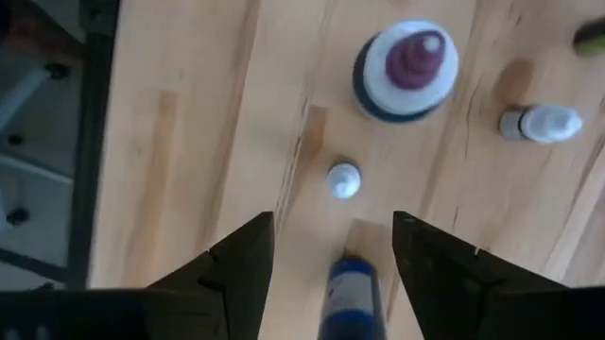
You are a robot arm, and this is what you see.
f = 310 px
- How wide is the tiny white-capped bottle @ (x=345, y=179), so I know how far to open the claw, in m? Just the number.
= 0.018
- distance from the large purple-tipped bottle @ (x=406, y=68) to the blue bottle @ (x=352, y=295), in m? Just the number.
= 0.116
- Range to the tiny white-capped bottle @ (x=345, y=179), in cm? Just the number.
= 15.5
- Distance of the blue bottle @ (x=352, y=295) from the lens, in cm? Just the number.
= 15.5
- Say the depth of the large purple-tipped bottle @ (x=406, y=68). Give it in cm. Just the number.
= 8.4
